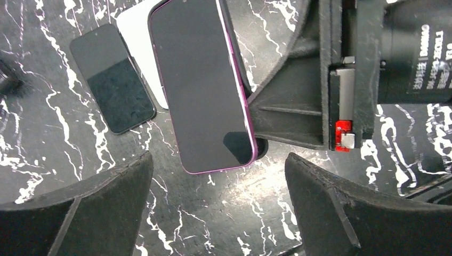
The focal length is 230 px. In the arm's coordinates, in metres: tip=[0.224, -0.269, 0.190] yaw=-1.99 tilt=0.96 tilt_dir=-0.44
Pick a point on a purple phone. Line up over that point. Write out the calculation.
Purple phone: pixel (196, 53)
Going straight down, the gripper lands at: (217, 156)
Error right in the image ~ -0.016 m
Error up in the image ~ 0.080 m
Image right, in the arm's axes = (cos(yaw), sin(yaw)) = (cos(-1.99), sin(-1.99)) = (-0.407, -0.913)
Image up, in the arm's axes = (-sin(yaw), cos(yaw)) = (0.913, -0.407)
Move = error right * image right + error up * image up = -0.016 * (-0.407, -0.913) + 0.080 * (0.913, -0.407) = (0.080, -0.018) m
Target = tip + move = (0.224, -0.269) + (0.080, -0.018) = (0.304, -0.287) m
Distance to move = sqrt(0.080**2 + (-0.018)**2) = 0.082 m
Lined up already (within 0.02 m)? 0.082 >= 0.02, so no
